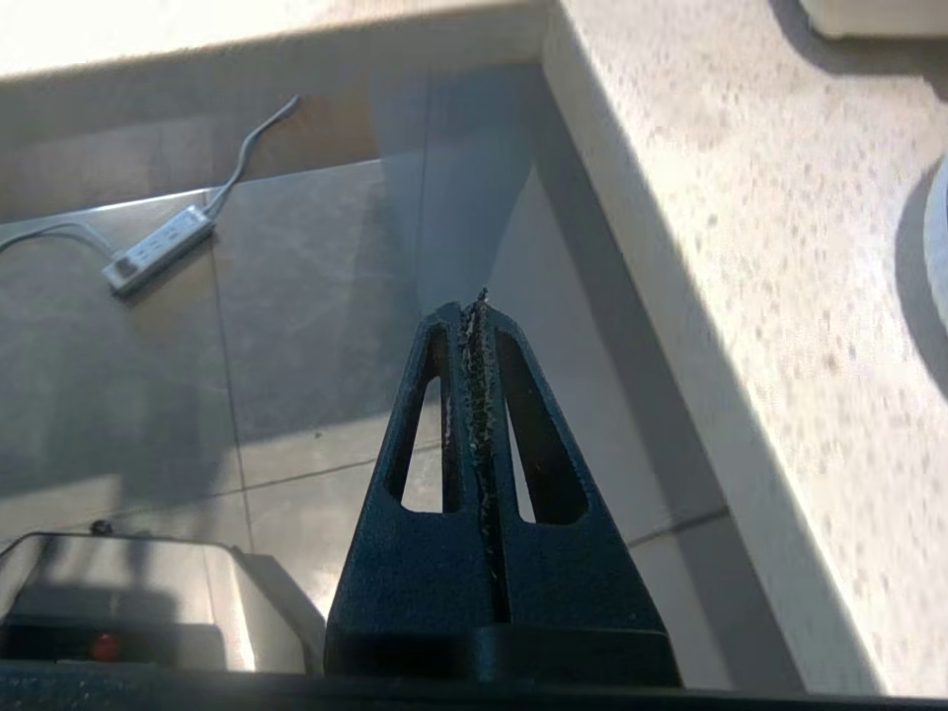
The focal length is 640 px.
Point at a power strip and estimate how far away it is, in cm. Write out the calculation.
Pixel: (185, 230)
Edge pixels: (110, 285), (205, 214)
Span in pixels = √((205 − 110)² + (285 − 214)²) = 119 px
Real span ≈ 20.1 cm
Distance from the camera = focal length × real span / span in pixels = 640 × 20.1 / 119 = 108.1 cm
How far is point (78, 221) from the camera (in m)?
1.15
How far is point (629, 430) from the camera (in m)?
0.37
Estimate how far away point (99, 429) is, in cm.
100.5
